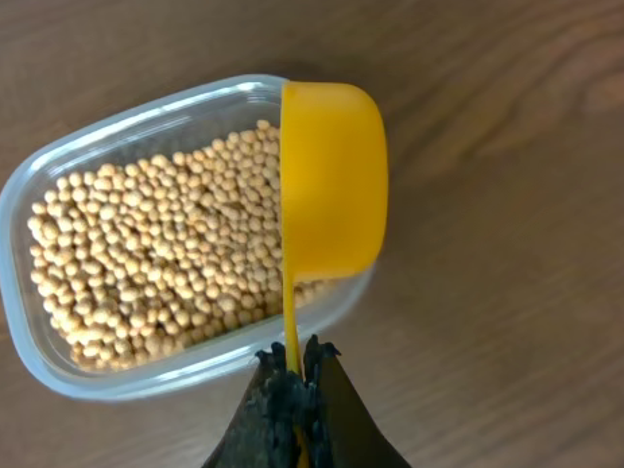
Between the spot at <232, 305> and the spot at <573, 220>, which is further from where the shot was taken? Answer in a sentence.
=> That's the spot at <573, 220>.
please estimate depth for the spot at <477, 149>
Answer in a sentence.
=> It's about 10.4 in away.
does the spot at <456, 352> sit further than 5 in away from the lens
=> Yes
Check: the spot at <475, 139> nearer than 20 in to camera?
=> Yes
Could you tell me how far apart the spot at <232, 305> and the spot at <477, 149> really are? Tell me briefly.
=> Around 6.7 in.
Find the distance between the spot at <198, 412> and the camera. Answer in a sentence.
=> I'd say 9.3 in.
